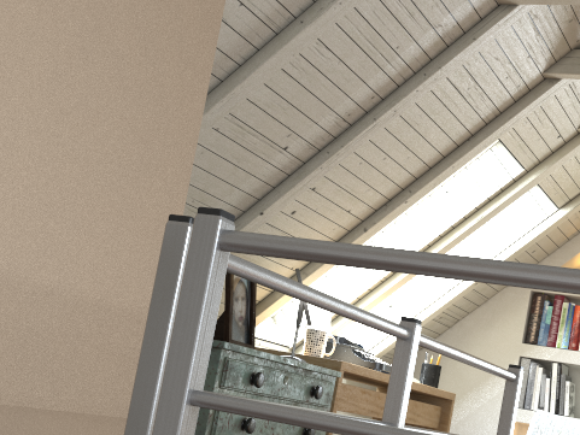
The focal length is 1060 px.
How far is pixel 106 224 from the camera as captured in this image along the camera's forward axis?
2000mm

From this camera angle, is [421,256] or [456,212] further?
[456,212]

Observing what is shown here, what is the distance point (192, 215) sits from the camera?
3.20 m

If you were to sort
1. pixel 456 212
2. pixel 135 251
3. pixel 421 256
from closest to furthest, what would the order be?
pixel 421 256 < pixel 135 251 < pixel 456 212

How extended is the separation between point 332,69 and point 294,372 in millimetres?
952

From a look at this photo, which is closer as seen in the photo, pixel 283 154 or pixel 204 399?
pixel 204 399

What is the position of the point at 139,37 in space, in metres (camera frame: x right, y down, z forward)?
(-0.28, -0.33, 2.05)

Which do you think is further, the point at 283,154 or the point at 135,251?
the point at 283,154

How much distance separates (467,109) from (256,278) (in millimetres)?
2297

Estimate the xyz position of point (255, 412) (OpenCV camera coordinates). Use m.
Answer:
(-0.04, 0.20, 1.06)

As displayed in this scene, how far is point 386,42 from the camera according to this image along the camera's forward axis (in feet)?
9.83

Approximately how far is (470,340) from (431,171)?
176cm

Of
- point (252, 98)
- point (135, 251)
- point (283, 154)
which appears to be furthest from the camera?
point (283, 154)

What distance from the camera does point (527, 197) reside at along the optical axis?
482cm

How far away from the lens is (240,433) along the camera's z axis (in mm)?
2993

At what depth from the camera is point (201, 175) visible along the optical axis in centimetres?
305

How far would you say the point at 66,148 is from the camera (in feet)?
6.19

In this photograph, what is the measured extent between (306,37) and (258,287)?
132 cm

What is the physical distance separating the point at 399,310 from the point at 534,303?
29.0 inches

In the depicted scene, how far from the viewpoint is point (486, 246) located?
15.9ft

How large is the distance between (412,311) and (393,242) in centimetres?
68

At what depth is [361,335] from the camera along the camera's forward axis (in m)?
5.02

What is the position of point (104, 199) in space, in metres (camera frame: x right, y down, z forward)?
(-0.34, -0.03, 1.99)
